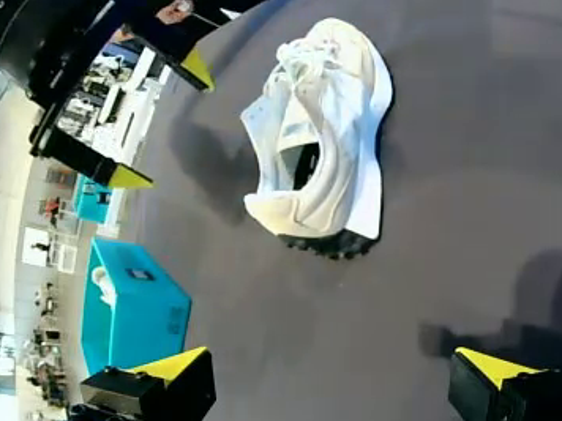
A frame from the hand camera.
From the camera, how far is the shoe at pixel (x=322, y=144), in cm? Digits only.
27.9
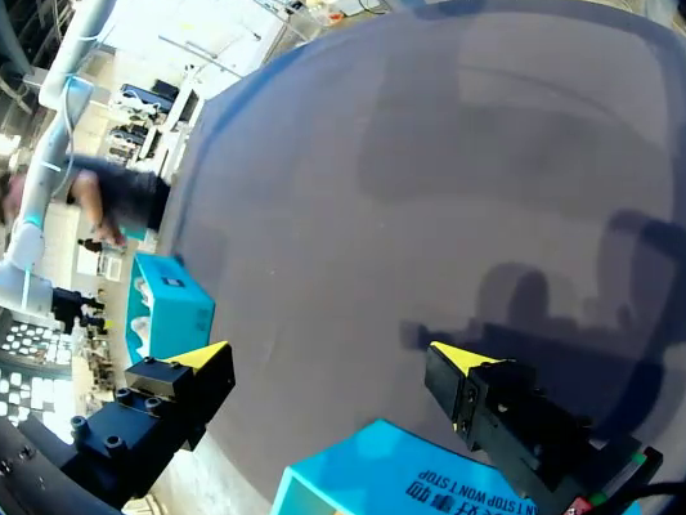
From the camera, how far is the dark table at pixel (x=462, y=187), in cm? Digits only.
26.1
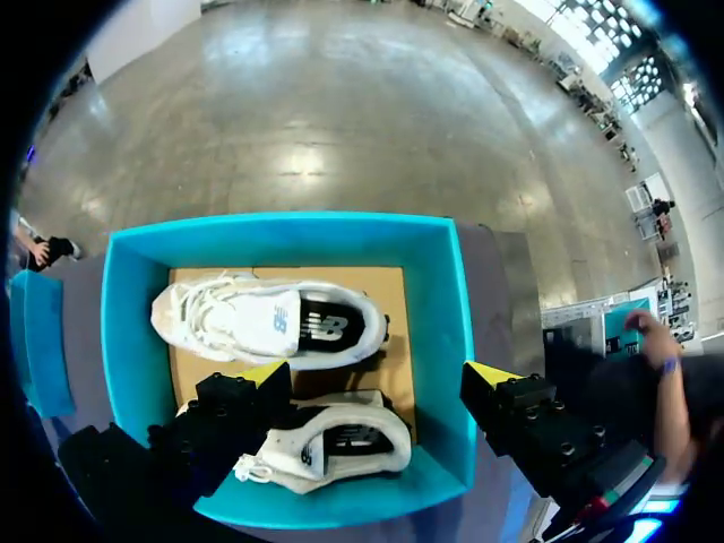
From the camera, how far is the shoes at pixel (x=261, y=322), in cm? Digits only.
19.8
